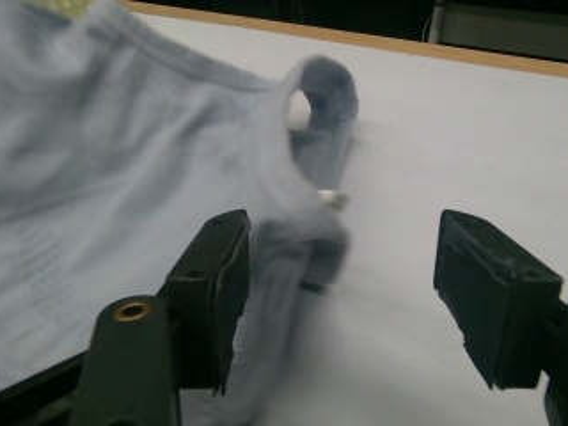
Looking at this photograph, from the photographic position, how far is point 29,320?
7.28 inches

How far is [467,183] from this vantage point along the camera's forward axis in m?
0.24

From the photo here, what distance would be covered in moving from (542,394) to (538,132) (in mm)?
206

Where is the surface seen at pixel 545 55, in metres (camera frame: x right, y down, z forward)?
(1.030, -0.618, 1.438)

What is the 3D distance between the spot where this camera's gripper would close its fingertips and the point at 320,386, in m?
0.07

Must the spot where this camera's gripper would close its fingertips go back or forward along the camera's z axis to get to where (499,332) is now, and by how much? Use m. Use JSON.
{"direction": "back", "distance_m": 0.042}

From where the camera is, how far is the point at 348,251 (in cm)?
20.2

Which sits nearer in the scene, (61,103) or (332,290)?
(332,290)

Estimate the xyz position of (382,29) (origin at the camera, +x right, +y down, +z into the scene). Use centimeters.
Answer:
(46.2, -85.9, 176.9)

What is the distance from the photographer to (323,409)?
0.14m

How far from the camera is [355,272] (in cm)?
19.1

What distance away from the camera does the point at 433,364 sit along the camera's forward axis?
0.506ft

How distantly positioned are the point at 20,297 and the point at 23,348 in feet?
0.10

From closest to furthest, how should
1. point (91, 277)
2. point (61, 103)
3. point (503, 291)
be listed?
point (503, 291)
point (91, 277)
point (61, 103)

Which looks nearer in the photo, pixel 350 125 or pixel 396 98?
pixel 350 125

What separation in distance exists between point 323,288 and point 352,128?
14.7 centimetres

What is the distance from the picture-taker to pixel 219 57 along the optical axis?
0.41 m

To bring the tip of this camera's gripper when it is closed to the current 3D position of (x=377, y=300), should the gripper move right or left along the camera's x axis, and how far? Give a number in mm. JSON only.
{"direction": "right", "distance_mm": 27}

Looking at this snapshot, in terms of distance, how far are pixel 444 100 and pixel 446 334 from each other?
0.22 m

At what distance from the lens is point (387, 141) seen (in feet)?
0.91

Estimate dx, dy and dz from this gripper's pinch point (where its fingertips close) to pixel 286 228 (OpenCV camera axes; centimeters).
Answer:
(-1.5, 0.0, 5.1)

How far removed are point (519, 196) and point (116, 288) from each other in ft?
0.76

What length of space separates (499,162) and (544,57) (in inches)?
62.91

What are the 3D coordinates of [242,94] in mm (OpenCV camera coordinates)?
(-31, -89, 293)

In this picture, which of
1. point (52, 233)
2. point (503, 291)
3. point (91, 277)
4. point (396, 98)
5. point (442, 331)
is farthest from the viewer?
point (396, 98)

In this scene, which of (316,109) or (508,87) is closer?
(316,109)

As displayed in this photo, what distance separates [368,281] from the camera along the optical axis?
187 mm
